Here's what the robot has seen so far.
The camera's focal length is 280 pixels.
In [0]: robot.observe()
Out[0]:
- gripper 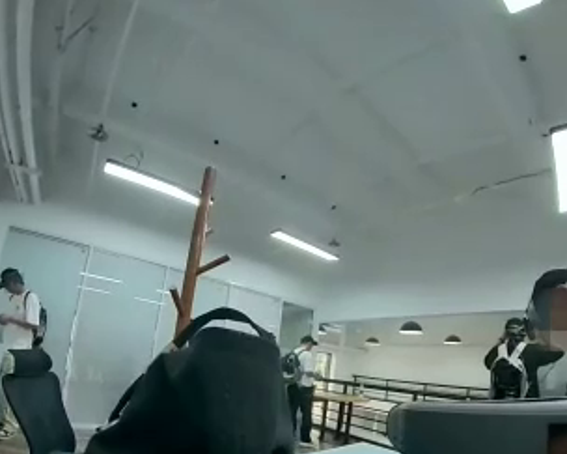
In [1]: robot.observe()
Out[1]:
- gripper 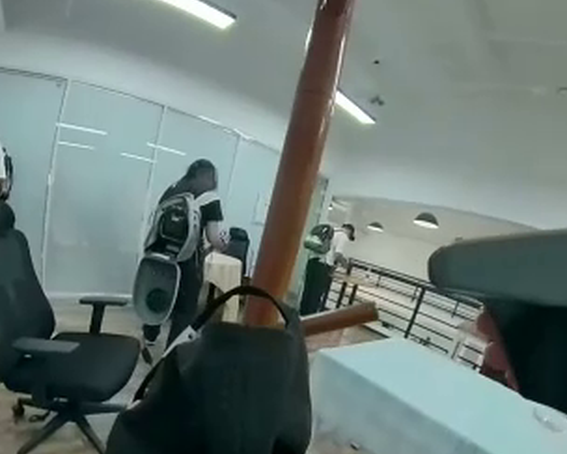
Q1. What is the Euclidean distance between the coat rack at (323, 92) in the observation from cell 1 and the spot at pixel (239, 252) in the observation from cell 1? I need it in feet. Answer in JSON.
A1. {"answer_ft": 12.1}

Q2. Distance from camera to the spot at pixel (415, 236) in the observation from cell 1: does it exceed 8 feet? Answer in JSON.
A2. {"answer": true}

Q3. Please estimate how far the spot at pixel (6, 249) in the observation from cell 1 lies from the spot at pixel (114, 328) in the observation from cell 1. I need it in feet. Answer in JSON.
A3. {"answer_ft": 5.2}

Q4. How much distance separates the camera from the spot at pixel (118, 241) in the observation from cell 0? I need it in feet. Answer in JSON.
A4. {"answer_ft": 11.0}

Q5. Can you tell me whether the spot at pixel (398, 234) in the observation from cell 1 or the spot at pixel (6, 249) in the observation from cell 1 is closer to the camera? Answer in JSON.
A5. {"answer": "spot at pixel (6, 249) in the observation from cell 1"}

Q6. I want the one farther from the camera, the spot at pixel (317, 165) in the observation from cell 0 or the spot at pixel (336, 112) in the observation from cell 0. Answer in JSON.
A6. {"answer": "spot at pixel (317, 165) in the observation from cell 0"}

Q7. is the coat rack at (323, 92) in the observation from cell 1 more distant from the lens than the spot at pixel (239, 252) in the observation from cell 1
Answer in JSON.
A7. {"answer": false}

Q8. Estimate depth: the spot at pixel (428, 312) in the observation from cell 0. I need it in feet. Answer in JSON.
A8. {"answer_ft": 13.5}

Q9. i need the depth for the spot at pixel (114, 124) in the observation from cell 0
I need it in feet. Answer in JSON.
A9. {"answer_ft": 9.4}

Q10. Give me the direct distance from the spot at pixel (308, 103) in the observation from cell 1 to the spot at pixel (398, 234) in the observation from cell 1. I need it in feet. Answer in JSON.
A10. {"answer_ft": 18.9}

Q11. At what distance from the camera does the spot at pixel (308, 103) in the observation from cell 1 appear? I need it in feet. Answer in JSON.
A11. {"answer_ft": 0.7}

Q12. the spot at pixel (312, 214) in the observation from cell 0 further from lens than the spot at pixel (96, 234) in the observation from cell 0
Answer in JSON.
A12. {"answer": true}

